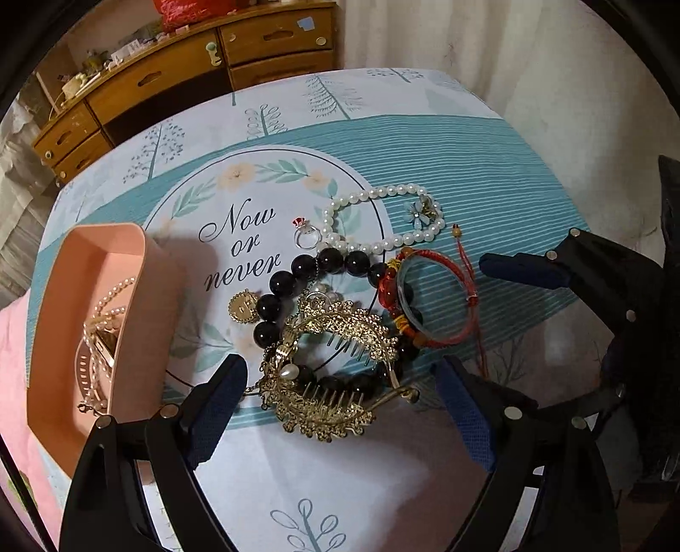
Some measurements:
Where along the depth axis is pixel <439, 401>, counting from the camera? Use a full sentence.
Pixel <439, 401> sits 5.1 in from the camera.
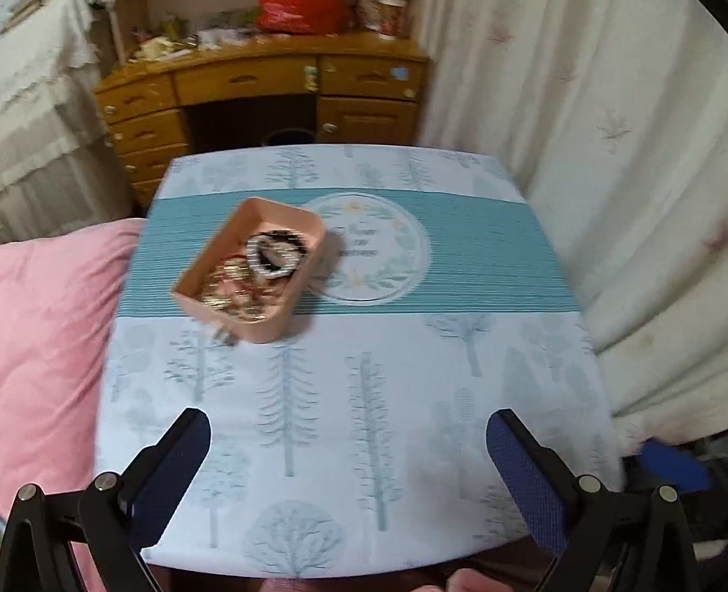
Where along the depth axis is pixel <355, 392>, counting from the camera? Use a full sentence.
Pixel <355, 392> sits 13.1 in from the camera.
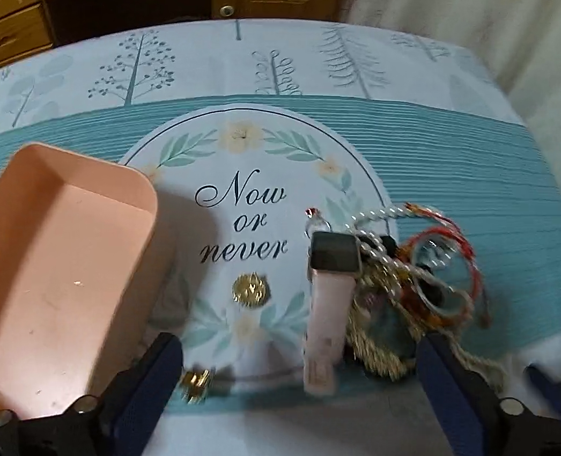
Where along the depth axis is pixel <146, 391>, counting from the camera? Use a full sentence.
Pixel <146, 391> sits 3.2 in from the camera.
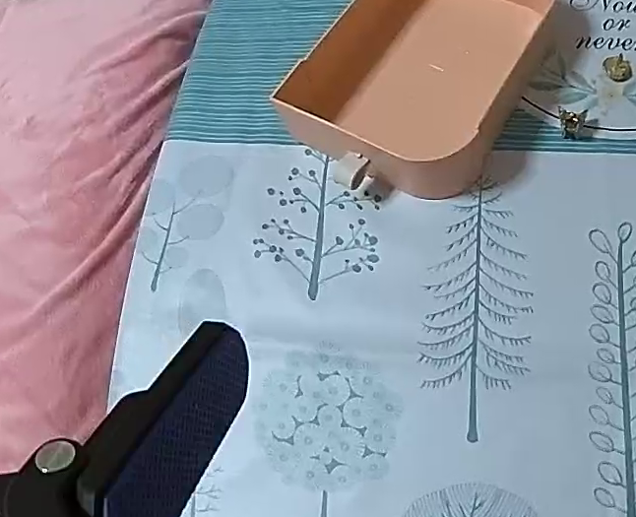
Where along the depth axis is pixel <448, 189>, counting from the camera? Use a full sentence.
Pixel <448, 189> sits 14.1 in from the camera.
